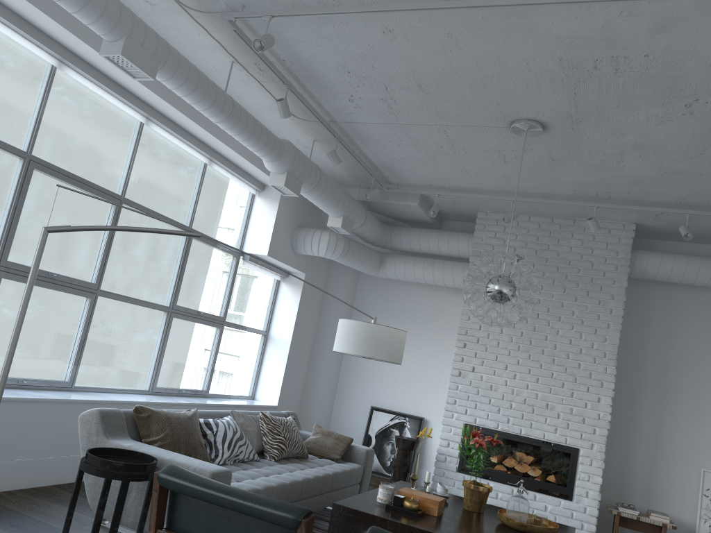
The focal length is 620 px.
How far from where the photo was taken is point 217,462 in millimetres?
4008

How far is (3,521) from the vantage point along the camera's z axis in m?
3.39

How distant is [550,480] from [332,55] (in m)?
4.62

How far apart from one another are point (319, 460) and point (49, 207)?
17202 millimetres

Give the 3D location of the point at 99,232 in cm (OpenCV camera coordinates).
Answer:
(-867, -116, 2087)

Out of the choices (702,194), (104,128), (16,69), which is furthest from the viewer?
(104,128)

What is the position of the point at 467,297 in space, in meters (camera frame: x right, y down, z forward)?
(0.81, 0.22, 4.44)

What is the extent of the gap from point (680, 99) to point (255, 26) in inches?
108

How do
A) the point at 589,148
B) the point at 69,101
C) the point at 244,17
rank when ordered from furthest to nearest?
the point at 69,101
the point at 589,148
the point at 244,17

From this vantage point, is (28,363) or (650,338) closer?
(650,338)

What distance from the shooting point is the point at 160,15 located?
4.12 meters

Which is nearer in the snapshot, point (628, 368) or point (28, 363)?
point (628, 368)

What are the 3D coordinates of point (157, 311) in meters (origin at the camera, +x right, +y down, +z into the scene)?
(-7.65, 1.76, 23.77)

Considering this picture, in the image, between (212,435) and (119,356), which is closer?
(212,435)

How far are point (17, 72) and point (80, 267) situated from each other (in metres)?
6.26

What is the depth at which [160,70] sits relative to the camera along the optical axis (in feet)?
12.6

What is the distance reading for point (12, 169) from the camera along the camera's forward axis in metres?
17.7

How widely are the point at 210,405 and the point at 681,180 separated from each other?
182 inches

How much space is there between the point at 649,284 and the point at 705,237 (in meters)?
0.75

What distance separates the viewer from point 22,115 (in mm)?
18393

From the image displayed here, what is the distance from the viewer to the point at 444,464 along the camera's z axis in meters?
6.57

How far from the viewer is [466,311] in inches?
270

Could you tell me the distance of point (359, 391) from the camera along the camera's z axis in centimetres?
773
